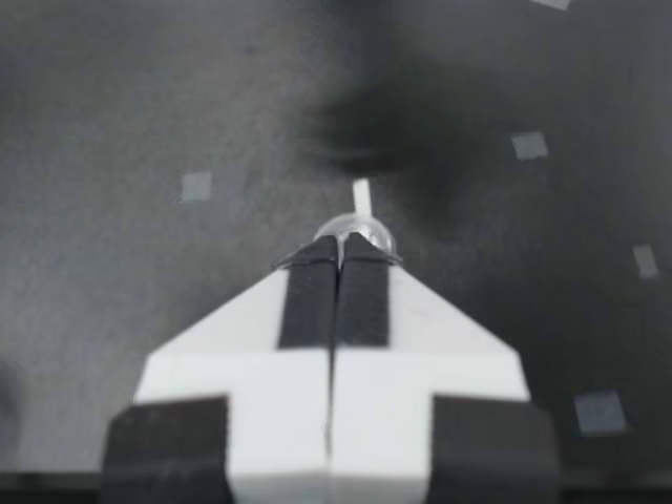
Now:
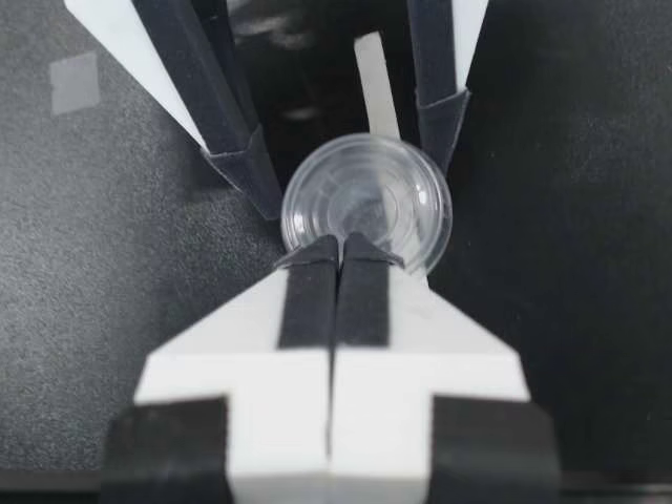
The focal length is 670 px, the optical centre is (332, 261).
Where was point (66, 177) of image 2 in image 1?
[184, 234]
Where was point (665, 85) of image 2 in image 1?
[509, 218]
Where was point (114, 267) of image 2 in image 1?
[206, 281]
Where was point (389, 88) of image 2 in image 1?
[369, 206]
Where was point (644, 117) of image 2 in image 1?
[498, 231]
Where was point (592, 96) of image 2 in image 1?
[473, 219]
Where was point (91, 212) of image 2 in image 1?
[197, 252]
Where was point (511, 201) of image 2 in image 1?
[427, 265]
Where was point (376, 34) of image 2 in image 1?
[365, 179]
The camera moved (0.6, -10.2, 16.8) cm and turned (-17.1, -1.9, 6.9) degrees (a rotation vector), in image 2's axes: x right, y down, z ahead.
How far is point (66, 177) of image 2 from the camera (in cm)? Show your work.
Same point in image 1: (184, 234)
Lens distortion: small
Corrected for the turn = (184, 234) rotated by (17.1, 1.9, -6.9) degrees = (185, 45)
Shift in y = 45 − 177 = -132 px
Pixels from centre = 45 − 261 = -216 px
Depth = (focal length × move down − pixels from centre × move ahead) / shift = (670 × (-10.2) − (-216) × 16.8) / (-132) = (-6834 − (-3628.8)) / (-132) = -3205.2 / (-132) = 24.3 cm
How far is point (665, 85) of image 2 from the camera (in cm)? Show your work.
Same point in image 1: (509, 218)
Lens distortion: small
Corrected for the turn = (509, 218) rotated by (17.1, 1.9, -6.9) degrees = (527, -19)
Shift in x = 527 − 665 = -138 px
Pixels from centre = 527 − 332 = 195 px
Depth = (focal length × move right − pixels from centre × move ahead) / shift = (670 × 0.6 − 195 × 16.8) / (-138) = (402 − 3276) / (-138) = -2874 / (-138) = 20.8 cm
